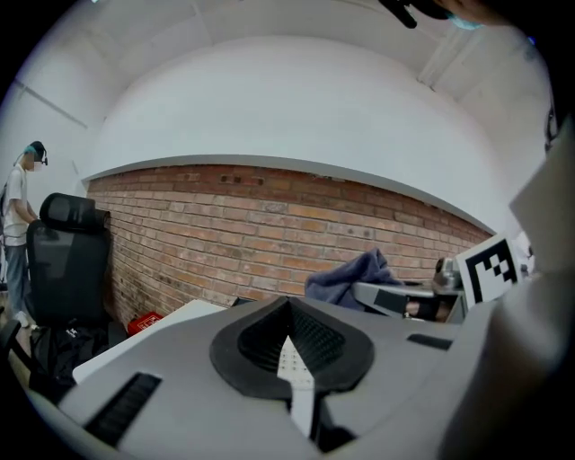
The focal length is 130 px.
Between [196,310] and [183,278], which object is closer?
[196,310]

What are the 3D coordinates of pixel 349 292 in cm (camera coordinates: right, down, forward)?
(8.3, 8.5, 16.5)

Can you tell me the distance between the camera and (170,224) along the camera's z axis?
62.2 centimetres

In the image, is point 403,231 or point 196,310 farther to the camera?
point 403,231

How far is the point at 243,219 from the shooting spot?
618 mm

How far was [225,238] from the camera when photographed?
2.006ft

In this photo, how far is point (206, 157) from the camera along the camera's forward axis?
524 mm

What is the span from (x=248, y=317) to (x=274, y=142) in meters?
0.586

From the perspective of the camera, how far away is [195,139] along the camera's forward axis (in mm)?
502

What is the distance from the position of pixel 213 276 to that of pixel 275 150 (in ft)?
2.082

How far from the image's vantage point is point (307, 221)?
2.012 feet

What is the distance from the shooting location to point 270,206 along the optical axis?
0.622 metres

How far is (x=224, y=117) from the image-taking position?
50.7cm

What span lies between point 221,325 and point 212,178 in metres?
0.756

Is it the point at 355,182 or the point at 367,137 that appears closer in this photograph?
the point at 367,137

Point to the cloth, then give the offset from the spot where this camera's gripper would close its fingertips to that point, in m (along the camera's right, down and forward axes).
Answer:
(351,275), offset (0.076, 0.006, 0.052)

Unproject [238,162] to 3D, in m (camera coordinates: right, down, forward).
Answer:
(-0.225, -0.312, 0.565)

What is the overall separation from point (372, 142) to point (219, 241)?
843 mm
